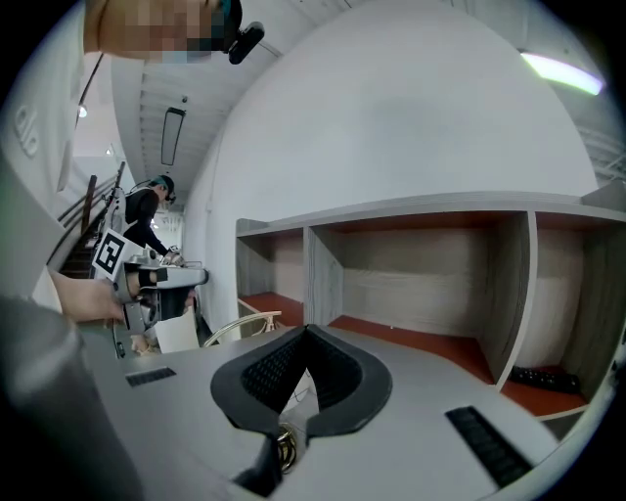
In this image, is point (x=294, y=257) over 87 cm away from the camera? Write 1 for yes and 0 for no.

0

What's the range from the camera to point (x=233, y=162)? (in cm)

86.2 cm

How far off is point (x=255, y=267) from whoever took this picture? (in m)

0.506 m

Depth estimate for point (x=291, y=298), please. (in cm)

47.0 cm

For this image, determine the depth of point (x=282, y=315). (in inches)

13.7 in

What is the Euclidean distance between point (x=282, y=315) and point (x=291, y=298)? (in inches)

4.9 in

